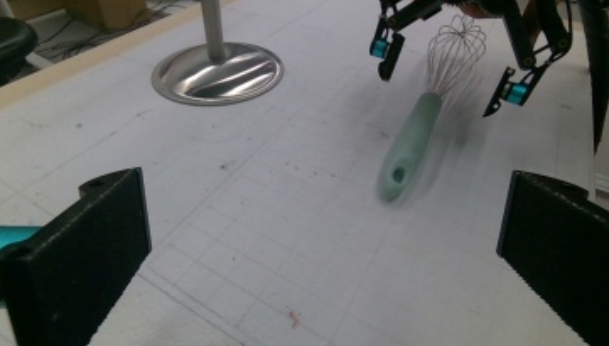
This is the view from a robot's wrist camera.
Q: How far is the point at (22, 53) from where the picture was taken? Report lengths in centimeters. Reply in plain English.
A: 94.5 cm or so.
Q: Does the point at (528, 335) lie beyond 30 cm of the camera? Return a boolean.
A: False
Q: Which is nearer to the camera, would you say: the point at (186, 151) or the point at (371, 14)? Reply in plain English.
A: Looks like the point at (186, 151).
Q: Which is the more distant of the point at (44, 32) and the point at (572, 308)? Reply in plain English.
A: The point at (44, 32) is further away.
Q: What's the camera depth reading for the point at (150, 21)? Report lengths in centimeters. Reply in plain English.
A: Depth: 188.3 cm.
